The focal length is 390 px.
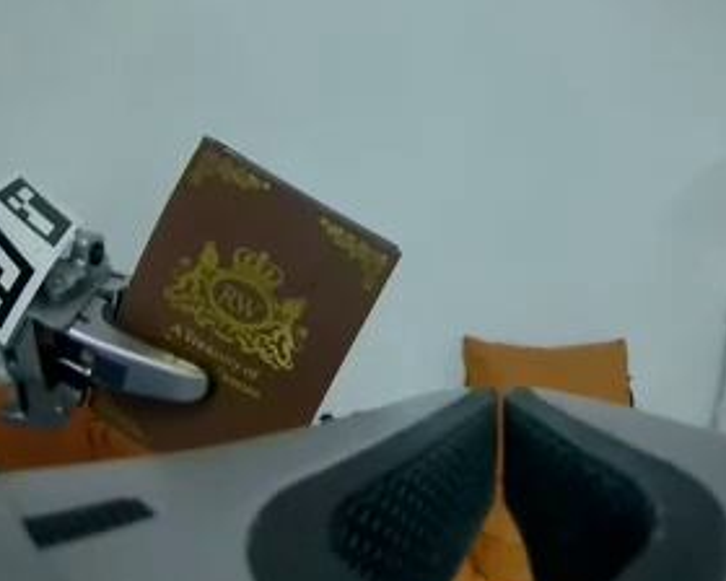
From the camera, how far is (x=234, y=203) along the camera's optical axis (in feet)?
0.864

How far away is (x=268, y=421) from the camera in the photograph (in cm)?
29.3

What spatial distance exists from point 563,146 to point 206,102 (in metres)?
0.769

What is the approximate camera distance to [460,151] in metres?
0.757

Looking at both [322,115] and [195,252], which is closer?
[195,252]

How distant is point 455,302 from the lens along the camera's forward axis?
0.836 metres

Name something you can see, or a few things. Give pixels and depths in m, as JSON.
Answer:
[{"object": "book", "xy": [247, 302], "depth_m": 0.278}]

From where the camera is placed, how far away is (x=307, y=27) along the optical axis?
69.3cm

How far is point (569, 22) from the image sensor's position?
26.62 inches

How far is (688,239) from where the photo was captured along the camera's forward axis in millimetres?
821

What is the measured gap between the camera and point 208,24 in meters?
0.691

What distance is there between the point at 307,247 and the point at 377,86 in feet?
1.944

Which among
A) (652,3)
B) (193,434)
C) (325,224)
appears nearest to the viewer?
(325,224)

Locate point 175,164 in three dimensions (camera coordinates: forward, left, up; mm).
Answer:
(758, 379, 228)

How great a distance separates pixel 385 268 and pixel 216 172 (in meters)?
0.129

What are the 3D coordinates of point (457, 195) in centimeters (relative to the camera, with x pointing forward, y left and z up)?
(78.0, -19.1, 19.4)

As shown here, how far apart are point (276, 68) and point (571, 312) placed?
0.849 meters

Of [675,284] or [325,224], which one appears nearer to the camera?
[325,224]
